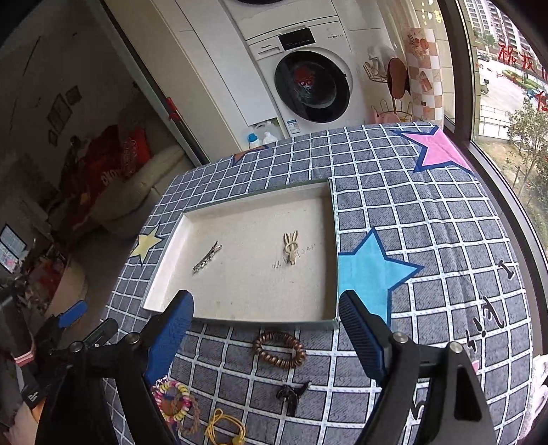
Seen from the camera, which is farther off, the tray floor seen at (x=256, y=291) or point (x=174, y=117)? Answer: point (x=174, y=117)
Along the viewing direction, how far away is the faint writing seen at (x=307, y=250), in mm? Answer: 282 mm
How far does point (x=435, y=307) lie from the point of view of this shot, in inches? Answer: 6.8 in
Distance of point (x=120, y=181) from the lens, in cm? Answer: 143.9 cm
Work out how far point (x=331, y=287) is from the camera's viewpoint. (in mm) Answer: 236 mm
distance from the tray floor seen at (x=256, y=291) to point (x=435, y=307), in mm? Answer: 219 mm
